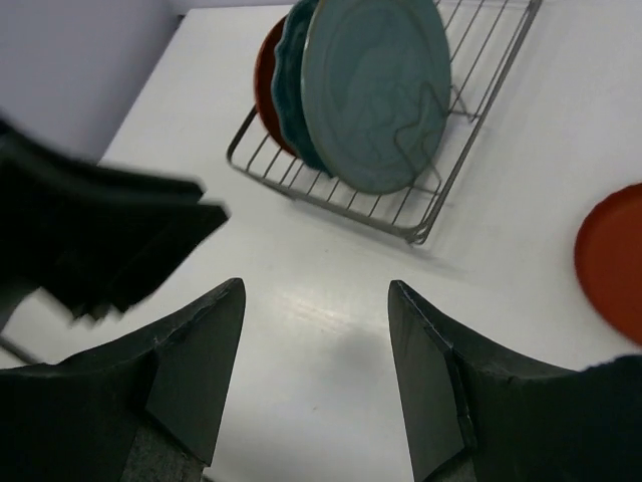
**What side-to-side motion aligns the claw with the orange-red plate at (609,238)? Roughly is fine.**
right by 28 cm

**Measure the gap from the fingertips to the pale grey-teal plate at (375,72). Roughly is fine.**
31 cm

**How far away along the pointing direction is the orange-red plate at (609,238) from the gripper fingertips? Roughly is fine.**
17 cm

